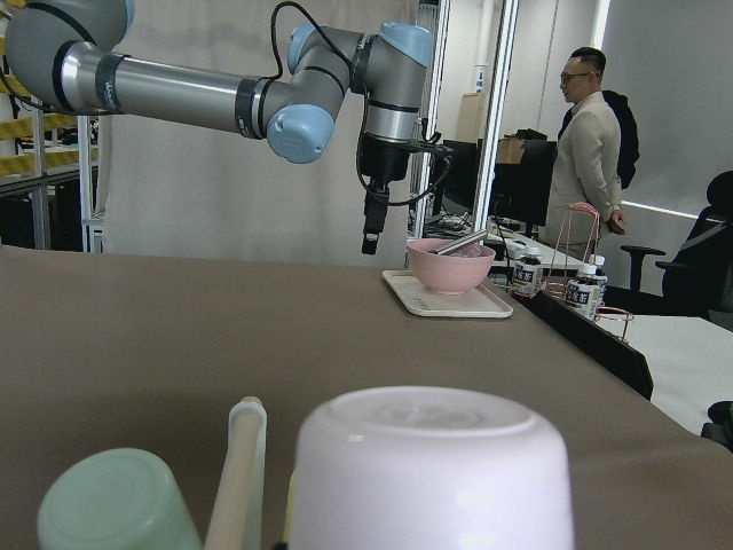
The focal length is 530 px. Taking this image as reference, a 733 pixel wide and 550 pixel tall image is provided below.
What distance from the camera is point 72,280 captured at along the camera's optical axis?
1054 mm

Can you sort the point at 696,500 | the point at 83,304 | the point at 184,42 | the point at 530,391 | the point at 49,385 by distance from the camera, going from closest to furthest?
the point at 696,500
the point at 49,385
the point at 530,391
the point at 83,304
the point at 184,42

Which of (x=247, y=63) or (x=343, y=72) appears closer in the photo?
(x=343, y=72)

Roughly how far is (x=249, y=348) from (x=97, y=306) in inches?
12.60

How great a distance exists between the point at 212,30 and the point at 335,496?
186.2 cm

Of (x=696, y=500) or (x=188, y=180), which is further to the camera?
(x=188, y=180)

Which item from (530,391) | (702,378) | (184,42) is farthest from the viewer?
(184,42)

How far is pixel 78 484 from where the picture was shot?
0.239 meters

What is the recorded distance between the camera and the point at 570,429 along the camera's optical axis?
0.646m

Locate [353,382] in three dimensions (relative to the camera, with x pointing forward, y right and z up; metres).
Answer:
(0.724, -0.020, -0.149)

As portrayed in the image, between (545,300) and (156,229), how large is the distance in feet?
4.390

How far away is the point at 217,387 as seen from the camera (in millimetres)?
675

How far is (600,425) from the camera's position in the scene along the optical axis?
26.04 inches

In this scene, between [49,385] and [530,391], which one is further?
[530,391]

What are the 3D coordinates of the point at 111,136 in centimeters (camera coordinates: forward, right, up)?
(173.4, -83.9, 44.7)

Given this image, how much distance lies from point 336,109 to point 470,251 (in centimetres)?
64.9

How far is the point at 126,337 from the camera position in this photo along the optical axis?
2.649 ft

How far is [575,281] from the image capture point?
1.063 m

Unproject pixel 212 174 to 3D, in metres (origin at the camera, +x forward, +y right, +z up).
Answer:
(1.814, -0.532, 0.338)

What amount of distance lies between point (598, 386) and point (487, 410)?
2.245 ft

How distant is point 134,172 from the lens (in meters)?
1.765

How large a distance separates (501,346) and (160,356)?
1.769ft

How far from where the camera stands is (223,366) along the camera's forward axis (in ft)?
2.423
